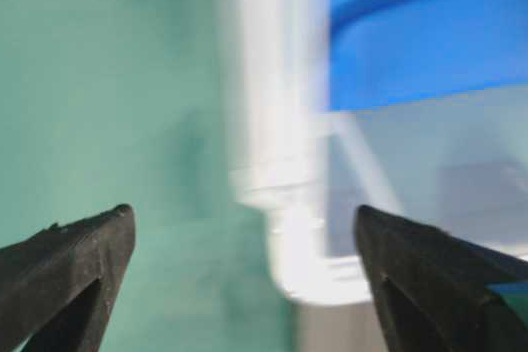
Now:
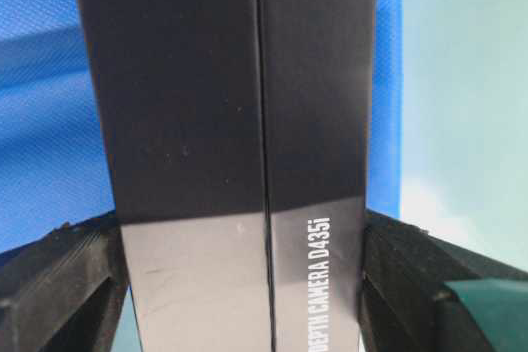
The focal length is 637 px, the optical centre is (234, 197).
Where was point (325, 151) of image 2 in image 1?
out of view
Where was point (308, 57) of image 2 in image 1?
out of view
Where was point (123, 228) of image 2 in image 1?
moved
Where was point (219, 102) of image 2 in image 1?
out of view
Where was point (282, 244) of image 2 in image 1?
out of view
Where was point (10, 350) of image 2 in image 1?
on the gripper
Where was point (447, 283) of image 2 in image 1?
on the gripper
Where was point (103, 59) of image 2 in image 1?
out of view
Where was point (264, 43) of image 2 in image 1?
out of view
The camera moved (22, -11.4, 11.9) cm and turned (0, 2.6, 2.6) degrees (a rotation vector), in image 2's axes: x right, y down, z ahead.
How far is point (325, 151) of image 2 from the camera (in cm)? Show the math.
In image 1: out of view, so can't triangulate
Estimated depth ≈ 13.5 cm
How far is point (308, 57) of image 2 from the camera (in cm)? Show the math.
In image 1: out of view, so can't triangulate
Estimated depth ≈ 12.6 cm
